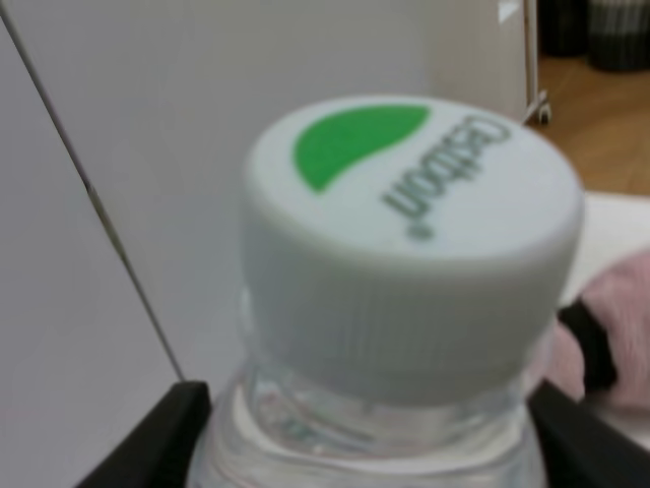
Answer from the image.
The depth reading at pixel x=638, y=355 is 14.6 inches.
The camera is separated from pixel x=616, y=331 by 14.8 inches.
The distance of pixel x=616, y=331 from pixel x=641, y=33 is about 76.3 inches.
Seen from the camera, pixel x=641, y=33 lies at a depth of 77.7 inches.
